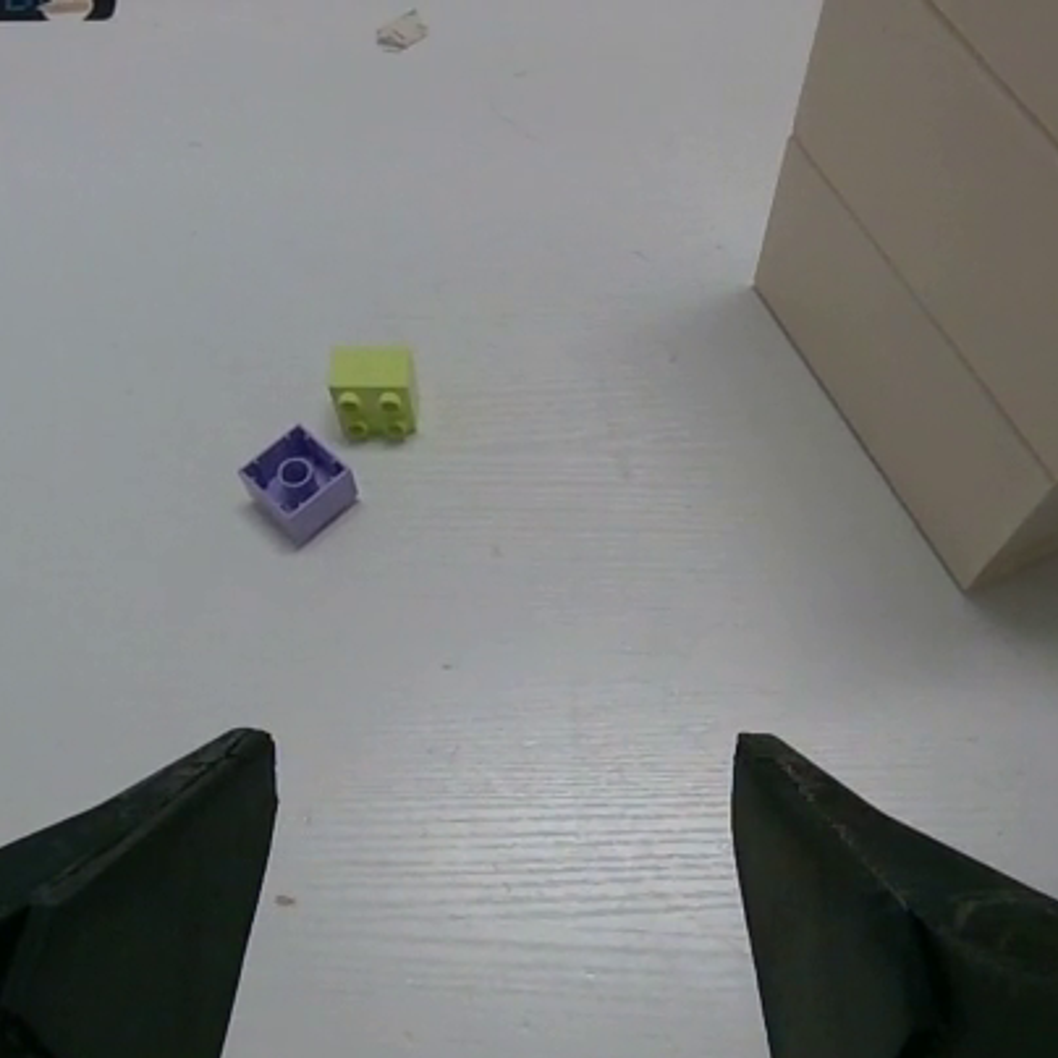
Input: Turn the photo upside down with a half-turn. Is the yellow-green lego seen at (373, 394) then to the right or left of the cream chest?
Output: right
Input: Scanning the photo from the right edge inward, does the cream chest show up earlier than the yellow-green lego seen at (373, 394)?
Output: yes
